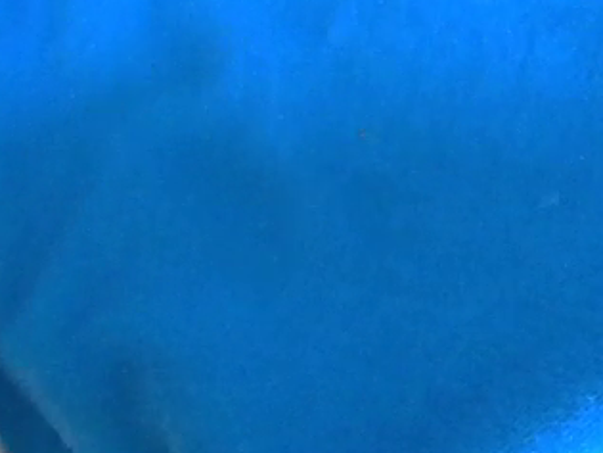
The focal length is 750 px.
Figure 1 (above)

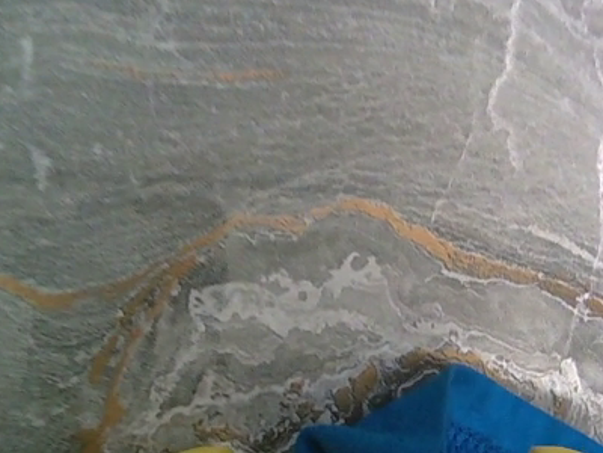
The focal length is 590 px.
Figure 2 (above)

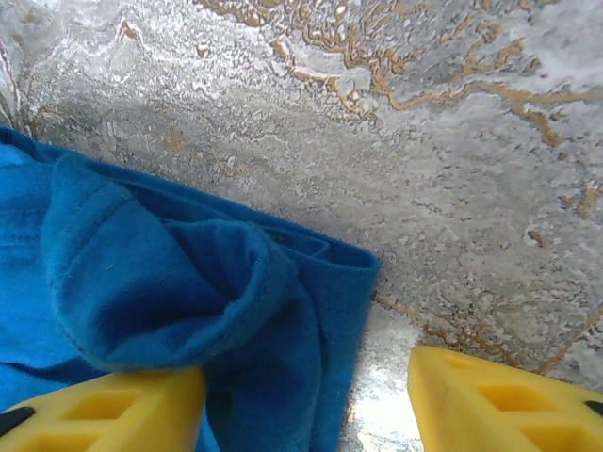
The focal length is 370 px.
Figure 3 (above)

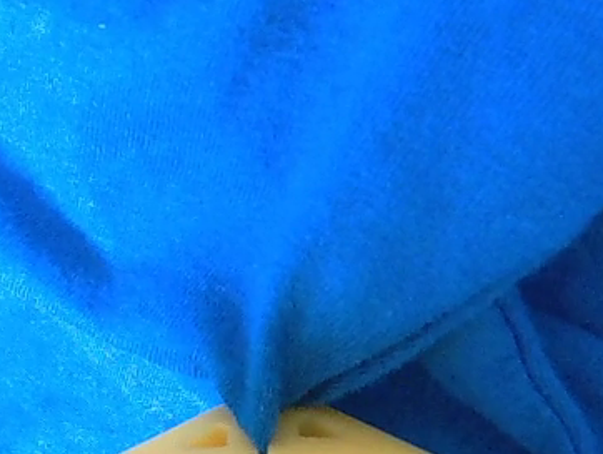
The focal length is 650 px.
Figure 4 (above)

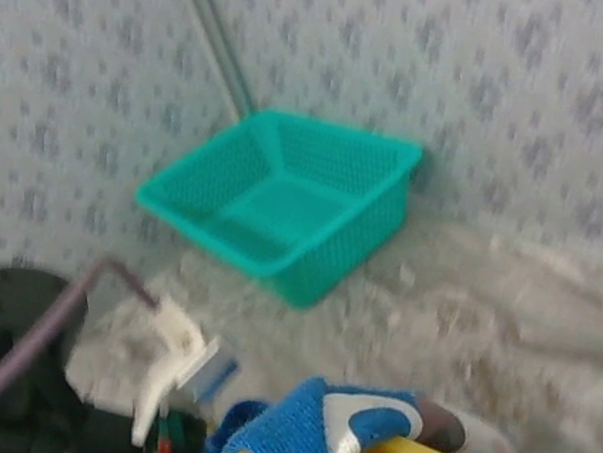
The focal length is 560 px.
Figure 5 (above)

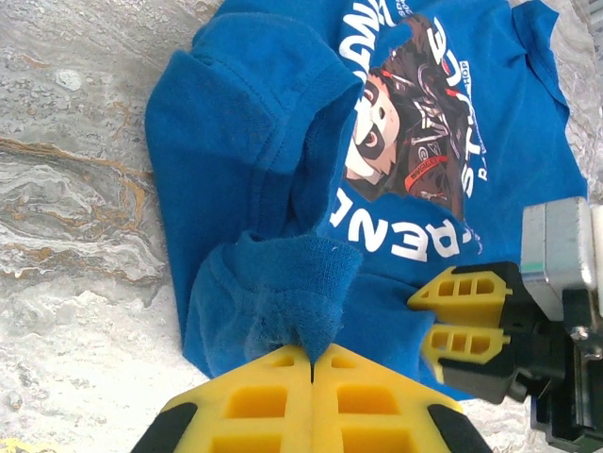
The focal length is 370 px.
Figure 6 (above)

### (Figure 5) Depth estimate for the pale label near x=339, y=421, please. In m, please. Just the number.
0.077

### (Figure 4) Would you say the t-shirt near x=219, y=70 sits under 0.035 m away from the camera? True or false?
False

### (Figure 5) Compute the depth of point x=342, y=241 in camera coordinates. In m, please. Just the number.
0.632

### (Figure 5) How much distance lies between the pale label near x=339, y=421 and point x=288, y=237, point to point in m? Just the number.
0.705

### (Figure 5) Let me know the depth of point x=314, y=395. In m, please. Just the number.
0.083

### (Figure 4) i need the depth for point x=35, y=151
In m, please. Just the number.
0.087

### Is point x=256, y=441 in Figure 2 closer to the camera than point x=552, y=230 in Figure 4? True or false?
False

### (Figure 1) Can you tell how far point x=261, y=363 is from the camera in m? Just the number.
0.114

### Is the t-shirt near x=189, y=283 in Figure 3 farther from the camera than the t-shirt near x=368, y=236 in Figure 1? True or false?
False

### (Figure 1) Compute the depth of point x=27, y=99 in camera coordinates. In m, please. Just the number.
0.137

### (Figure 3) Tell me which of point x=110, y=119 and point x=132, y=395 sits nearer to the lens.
point x=132, y=395

